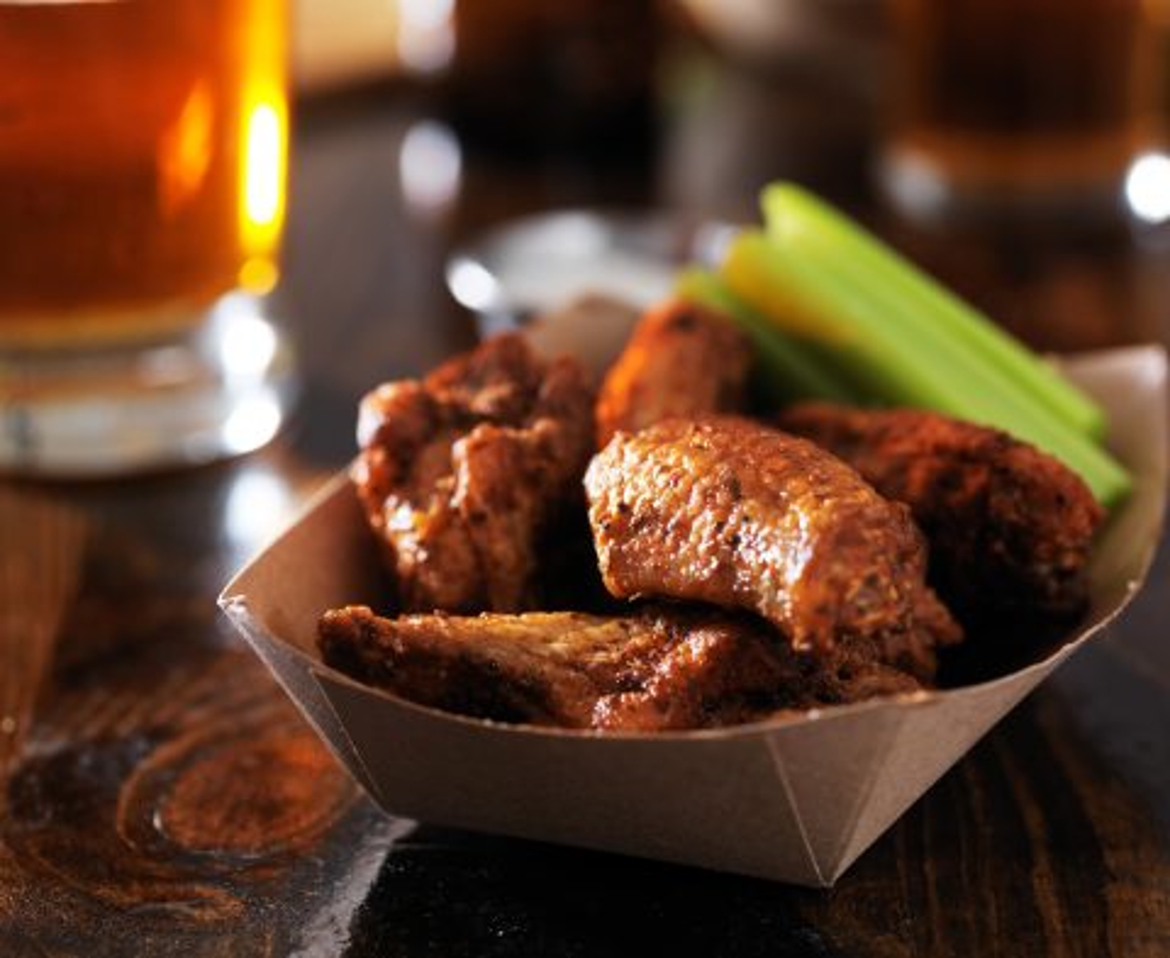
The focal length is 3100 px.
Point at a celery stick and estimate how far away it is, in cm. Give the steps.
Pixel: (893, 354)
Endpoints: (732, 252), (1127, 491)
Size in the image = √((1127 - 732)² + (491 - 252)²) = 462 px
Actual size ≈ 8.6 cm
Depth = focal length × actual size / size in the image = 3100 × 8.6 / 462 = 57.7 cm
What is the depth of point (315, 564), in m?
0.498
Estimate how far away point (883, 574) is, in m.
0.443
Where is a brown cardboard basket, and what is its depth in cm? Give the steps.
Pixel: (673, 776)
Endpoints: (330, 739), (1134, 593)
Size in the image = √((1134 - 330)² + (739 - 593)²) = 817 px
Actual size ≈ 11.8 cm
Depth = focal length × actual size / size in the image = 3100 × 11.8 / 817 = 44.8 cm
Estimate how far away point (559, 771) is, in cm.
44.0
